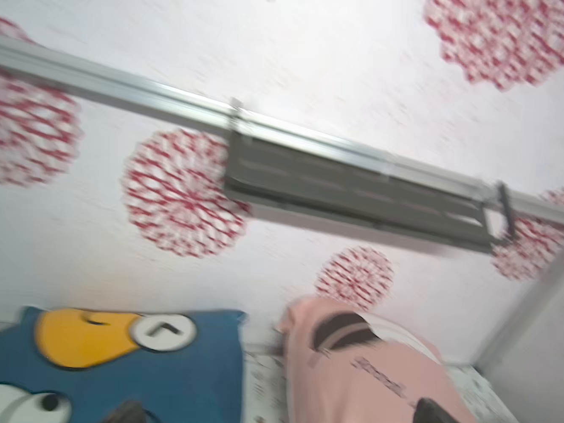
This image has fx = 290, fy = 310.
**Question:** Suppose a caption reads 'the blue pillowcase at (180, 398) appears on the right side of the pink pillowcase at (356, 419)'. Is the caption in error?
**Answer:** yes

**Question:** Sweeping your eyes across the image from left to right, which do you reach first, the blue pillowcase at (180, 398) or the pink pillowcase at (356, 419)?
**Answer:** the blue pillowcase

